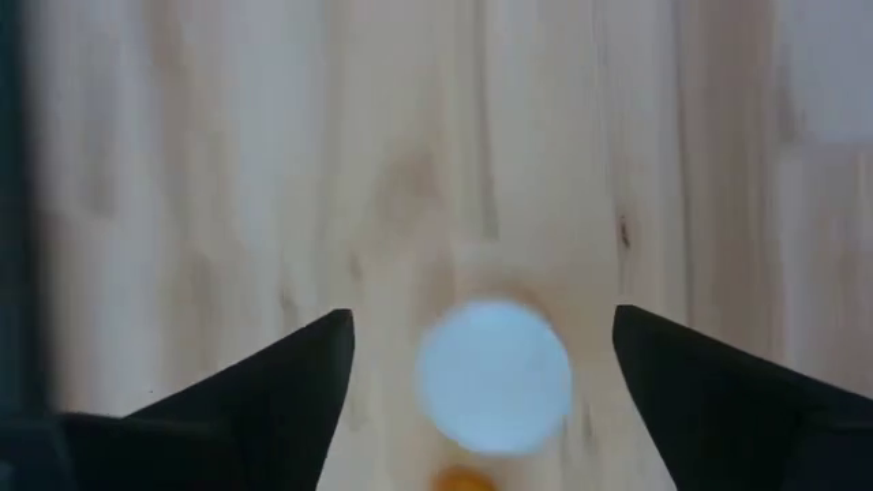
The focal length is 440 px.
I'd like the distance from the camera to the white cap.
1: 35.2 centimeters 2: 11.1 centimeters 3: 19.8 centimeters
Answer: 3
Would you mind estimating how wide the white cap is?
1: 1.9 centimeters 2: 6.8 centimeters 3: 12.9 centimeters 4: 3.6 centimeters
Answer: 2
